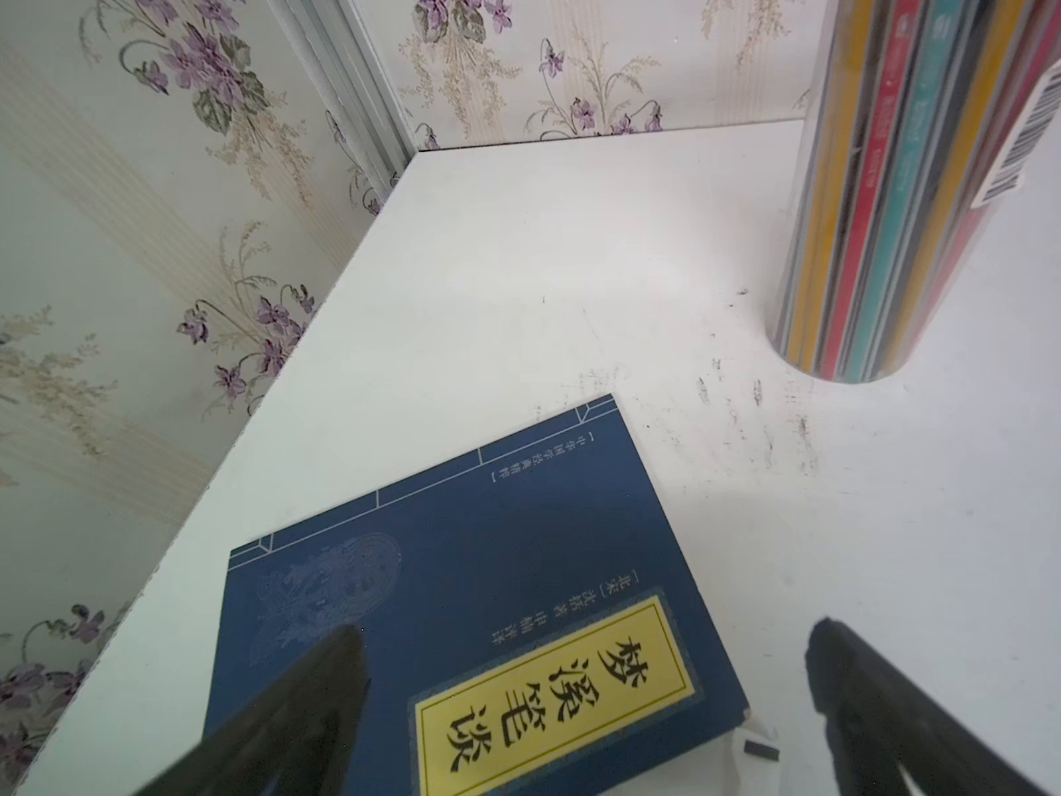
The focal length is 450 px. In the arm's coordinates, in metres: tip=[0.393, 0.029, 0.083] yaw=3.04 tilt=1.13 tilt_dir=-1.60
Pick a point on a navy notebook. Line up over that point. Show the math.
Navy notebook: pixel (505, 573)
Spot straight below the gripper: (628, 684)
Offset right in the picture ≈ -0.047 m
Offset up in the picture ≈ 0.035 m
Picture right, in the arm's axes = (cos(yaw), sin(yaw)) = (cos(3.04), sin(3.04)) = (-0.995, 0.101)
Picture up, in the arm's axes = (-sin(yaw), cos(yaw)) = (-0.101, -0.995)
Move = offset right × picture right + offset up × picture up = -0.047 × (-0.995, 0.101) + 0.035 × (-0.101, -0.995) = (0.043, -0.040) m
Goal = tip + move = (0.393, 0.029) + (0.043, -0.040) = (0.436, -0.011) m
Length of the move = √(0.043² + (-0.040)²) = 0.059 m
Lined up to begin with (within 0.02 m)? 0.059 ≥ 0.02, so no
